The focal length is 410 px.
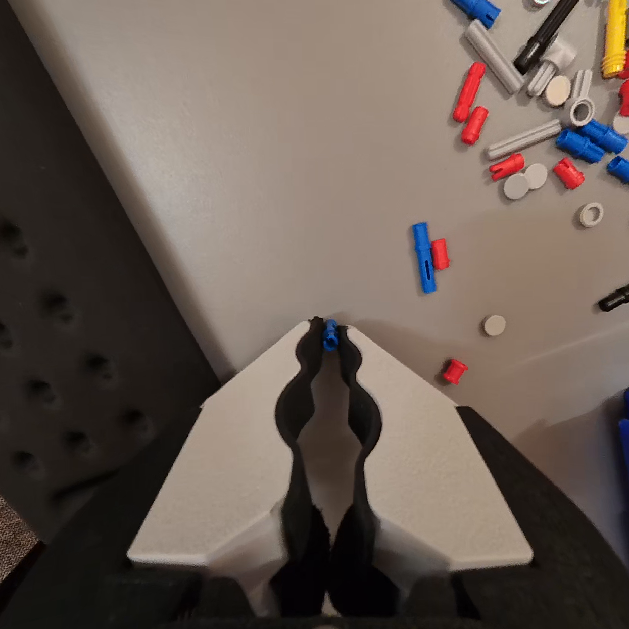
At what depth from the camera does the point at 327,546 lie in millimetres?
176

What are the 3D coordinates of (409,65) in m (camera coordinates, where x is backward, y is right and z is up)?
(-0.137, 0.030, 0.075)

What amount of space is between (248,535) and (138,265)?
0.332ft

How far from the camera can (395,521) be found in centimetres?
6.4

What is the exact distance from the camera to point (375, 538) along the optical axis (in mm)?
65

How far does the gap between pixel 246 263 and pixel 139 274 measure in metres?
0.04

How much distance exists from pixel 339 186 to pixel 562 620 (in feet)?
0.43

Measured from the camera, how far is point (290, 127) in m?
0.14

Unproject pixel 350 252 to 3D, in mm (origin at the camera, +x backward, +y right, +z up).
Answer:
(-149, 14, 20)

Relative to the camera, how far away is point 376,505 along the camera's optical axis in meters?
0.07

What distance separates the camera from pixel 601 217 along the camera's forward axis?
14.1 centimetres

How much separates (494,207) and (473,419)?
0.09 meters

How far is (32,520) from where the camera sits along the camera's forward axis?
0.15 meters

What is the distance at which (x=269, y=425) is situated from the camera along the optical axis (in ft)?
0.29

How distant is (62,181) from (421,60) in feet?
0.37

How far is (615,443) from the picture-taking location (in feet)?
0.53

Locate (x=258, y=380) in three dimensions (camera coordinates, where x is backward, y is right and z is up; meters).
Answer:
(-0.103, -0.014, -0.018)
